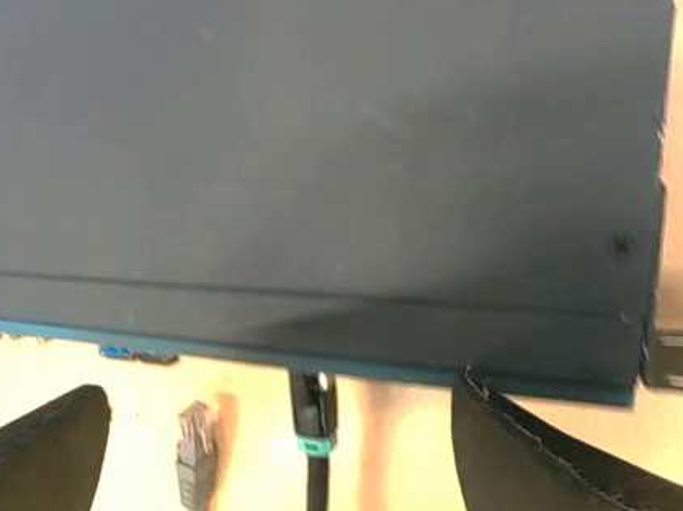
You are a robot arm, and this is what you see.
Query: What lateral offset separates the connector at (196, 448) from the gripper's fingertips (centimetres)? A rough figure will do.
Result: left by 3 centimeters
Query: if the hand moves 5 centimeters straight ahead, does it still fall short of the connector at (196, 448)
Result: no
